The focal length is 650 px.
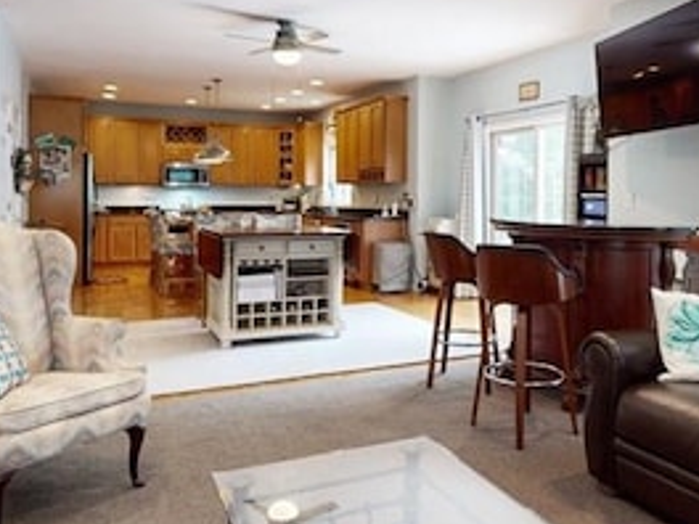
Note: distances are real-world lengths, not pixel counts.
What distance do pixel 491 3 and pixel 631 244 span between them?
2158mm

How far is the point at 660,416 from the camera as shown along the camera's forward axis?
91.7 inches

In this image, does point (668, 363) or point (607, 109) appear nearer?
point (668, 363)

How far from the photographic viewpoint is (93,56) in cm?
661

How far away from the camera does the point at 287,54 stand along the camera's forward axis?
16.3 ft

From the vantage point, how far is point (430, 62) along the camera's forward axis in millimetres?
6655

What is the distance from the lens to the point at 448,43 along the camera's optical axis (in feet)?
19.0

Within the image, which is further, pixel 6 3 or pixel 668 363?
pixel 6 3

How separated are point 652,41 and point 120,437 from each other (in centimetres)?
355

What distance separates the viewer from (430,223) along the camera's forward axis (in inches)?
300

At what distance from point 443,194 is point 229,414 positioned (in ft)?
15.3

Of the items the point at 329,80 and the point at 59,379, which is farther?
the point at 329,80

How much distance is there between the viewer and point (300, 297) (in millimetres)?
5343

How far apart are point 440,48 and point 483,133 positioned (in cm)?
135

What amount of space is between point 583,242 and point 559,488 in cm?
138

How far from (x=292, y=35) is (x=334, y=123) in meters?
4.38

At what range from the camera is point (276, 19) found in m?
5.02

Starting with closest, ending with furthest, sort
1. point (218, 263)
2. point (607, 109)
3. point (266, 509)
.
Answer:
point (266, 509), point (607, 109), point (218, 263)

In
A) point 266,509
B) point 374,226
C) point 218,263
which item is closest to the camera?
point 266,509

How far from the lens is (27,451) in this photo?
7.67 ft

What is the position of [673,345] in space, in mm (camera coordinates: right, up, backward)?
(1287, -318, -2537)

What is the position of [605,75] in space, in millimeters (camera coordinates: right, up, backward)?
(1669, 1220, -4021)

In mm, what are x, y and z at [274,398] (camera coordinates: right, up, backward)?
(-412, -757, -3888)
